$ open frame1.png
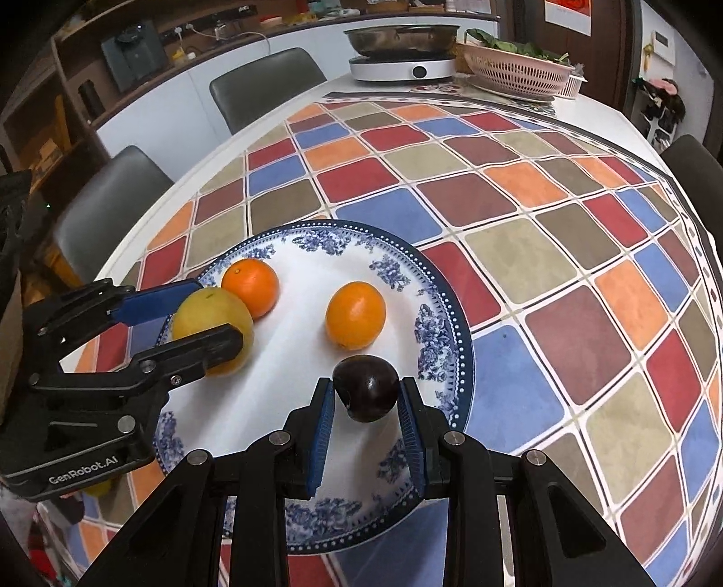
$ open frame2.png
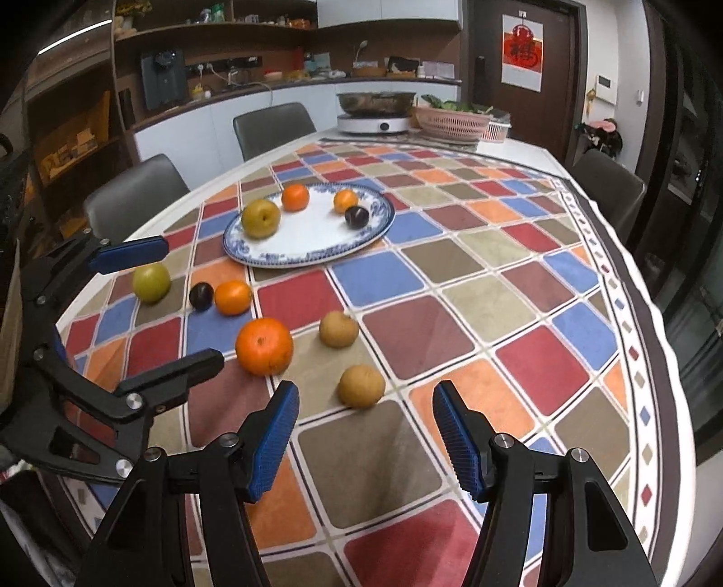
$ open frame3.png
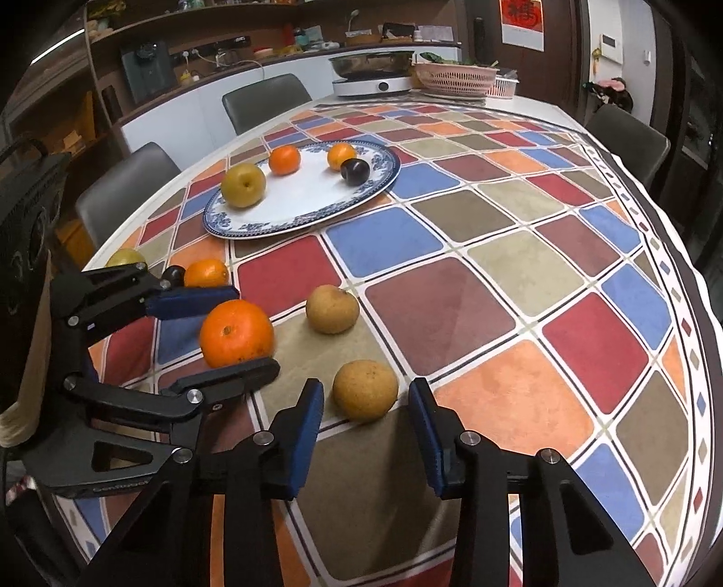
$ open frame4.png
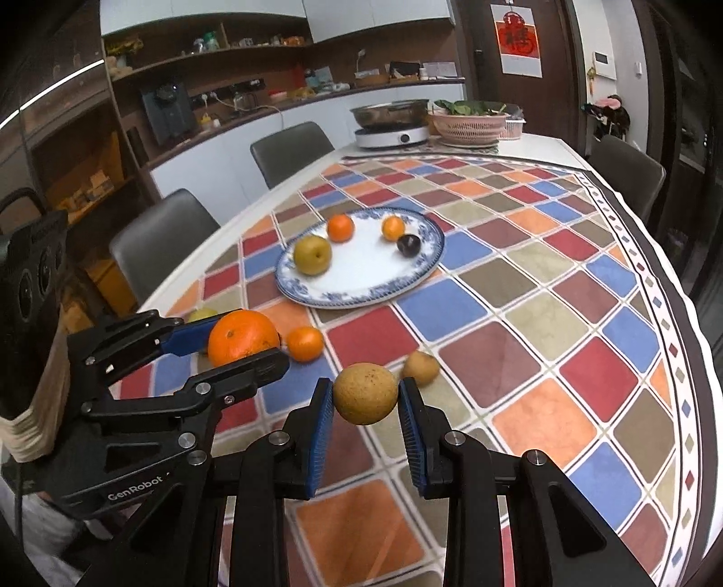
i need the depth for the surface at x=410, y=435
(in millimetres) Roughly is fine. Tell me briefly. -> The depth is 89 mm.
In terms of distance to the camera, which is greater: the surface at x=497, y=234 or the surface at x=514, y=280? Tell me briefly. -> That would be the surface at x=497, y=234.
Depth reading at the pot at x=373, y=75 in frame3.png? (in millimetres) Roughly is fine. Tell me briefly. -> 577 mm.
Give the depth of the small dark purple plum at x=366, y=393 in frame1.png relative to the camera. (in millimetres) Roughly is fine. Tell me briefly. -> About 107 mm.
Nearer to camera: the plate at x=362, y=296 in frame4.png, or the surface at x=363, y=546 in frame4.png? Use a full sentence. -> The surface at x=363, y=546 in frame4.png is closer to the camera.
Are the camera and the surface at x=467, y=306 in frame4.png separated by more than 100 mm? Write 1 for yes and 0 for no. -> 1
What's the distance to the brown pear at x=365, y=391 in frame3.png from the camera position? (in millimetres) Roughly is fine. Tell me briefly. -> Roughly 109 mm.
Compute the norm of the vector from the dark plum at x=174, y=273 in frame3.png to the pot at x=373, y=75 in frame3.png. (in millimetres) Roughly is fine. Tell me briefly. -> My estimate is 771 mm.
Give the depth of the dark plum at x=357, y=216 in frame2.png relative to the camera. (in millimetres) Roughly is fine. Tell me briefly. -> That's 306 mm.
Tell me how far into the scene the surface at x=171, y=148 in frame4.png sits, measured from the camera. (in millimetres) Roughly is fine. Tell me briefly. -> 992 mm or so.
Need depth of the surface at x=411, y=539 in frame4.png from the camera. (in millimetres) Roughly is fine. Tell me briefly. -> 130 mm.
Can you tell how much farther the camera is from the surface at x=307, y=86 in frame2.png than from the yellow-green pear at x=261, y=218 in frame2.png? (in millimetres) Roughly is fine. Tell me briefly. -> About 1029 mm further away.
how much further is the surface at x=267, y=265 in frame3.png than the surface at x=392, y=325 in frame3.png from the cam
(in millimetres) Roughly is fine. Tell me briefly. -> 46 mm, approximately.
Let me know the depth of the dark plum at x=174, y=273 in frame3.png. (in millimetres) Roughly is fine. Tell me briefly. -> It's about 180 mm away.
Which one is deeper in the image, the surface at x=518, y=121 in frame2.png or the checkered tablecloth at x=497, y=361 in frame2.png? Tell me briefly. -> the surface at x=518, y=121 in frame2.png
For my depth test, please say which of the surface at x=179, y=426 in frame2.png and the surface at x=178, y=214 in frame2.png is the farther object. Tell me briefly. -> Farther: the surface at x=178, y=214 in frame2.png
